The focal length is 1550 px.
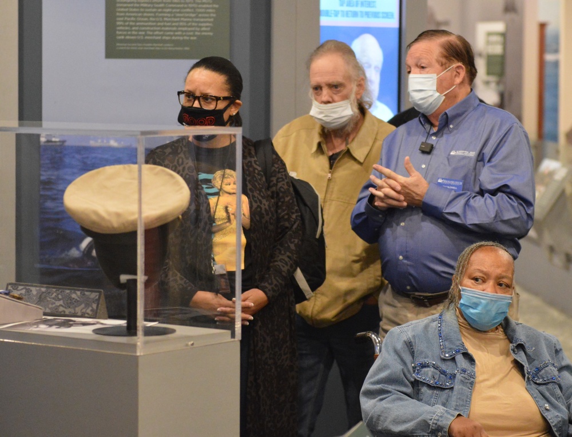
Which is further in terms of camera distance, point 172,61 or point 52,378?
point 172,61

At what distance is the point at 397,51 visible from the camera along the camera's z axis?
8555mm

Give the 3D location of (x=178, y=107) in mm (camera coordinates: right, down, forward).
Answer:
(-559, -575, 8055)

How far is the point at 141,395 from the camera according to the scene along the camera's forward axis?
355cm

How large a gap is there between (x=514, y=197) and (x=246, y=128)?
108 inches

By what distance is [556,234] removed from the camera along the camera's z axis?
17234 millimetres

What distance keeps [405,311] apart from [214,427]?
7.42 ft

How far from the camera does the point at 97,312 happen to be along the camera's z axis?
150 inches

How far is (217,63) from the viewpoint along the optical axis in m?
5.50

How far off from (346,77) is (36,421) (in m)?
3.30

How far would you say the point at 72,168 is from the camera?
3756 mm

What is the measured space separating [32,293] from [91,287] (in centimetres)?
27

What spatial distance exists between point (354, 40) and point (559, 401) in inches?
159

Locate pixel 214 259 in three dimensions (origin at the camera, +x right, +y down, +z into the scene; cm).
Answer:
(-18, 10, 392)

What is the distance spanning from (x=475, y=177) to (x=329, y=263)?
106 cm

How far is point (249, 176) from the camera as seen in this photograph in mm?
5473

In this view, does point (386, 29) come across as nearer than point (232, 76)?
No

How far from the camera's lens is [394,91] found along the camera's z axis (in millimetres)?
8547

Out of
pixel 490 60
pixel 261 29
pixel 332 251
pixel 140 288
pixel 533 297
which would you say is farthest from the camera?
pixel 490 60

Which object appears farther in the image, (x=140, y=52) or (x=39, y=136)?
(x=140, y=52)

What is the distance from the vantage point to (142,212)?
3.57 meters

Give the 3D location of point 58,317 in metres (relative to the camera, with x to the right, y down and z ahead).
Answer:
(-0.57, 0.25, 3.92)

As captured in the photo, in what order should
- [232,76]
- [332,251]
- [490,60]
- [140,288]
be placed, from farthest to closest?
[490,60]
[332,251]
[232,76]
[140,288]
